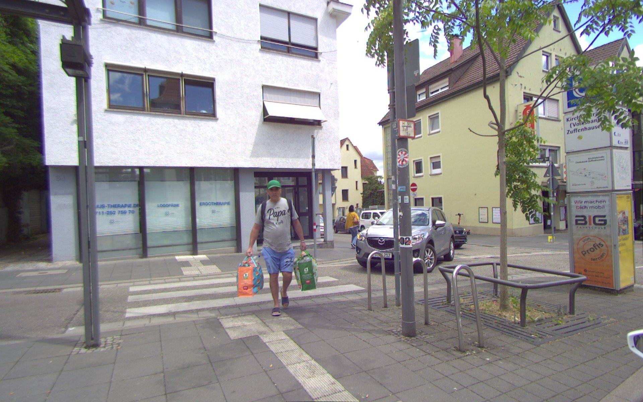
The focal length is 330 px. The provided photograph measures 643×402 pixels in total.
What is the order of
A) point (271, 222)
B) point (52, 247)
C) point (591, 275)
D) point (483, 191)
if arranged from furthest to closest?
1. point (483, 191)
2. point (52, 247)
3. point (591, 275)
4. point (271, 222)

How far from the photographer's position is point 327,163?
40.8 ft

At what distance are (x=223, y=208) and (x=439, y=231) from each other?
6.88 metres

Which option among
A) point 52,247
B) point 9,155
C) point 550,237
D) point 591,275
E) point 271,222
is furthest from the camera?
point 550,237

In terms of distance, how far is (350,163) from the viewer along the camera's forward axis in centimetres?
4439

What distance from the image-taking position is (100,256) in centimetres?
919

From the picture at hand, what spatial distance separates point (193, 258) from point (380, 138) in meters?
22.8

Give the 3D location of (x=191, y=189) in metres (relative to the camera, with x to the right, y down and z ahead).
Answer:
(-4.17, -0.43, 10.35)

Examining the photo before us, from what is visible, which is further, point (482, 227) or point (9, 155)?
point (482, 227)

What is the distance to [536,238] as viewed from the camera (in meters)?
16.2

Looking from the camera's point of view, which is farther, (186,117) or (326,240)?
(326,240)

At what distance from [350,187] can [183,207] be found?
35009mm

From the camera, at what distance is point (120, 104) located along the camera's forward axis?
9232 millimetres

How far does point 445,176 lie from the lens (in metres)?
22.5

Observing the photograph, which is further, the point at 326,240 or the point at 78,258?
the point at 326,240

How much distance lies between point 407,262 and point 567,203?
3949 mm

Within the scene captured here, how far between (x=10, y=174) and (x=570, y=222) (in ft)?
57.0

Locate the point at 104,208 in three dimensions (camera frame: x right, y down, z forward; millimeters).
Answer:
(-6265, 152, 9431)

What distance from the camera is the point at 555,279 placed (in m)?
6.69

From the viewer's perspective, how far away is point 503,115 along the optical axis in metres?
4.65

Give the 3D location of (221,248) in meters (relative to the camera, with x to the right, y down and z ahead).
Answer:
(-3.36, 1.43, 10.86)

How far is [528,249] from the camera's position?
12.4 metres

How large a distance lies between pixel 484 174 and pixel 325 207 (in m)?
11.9
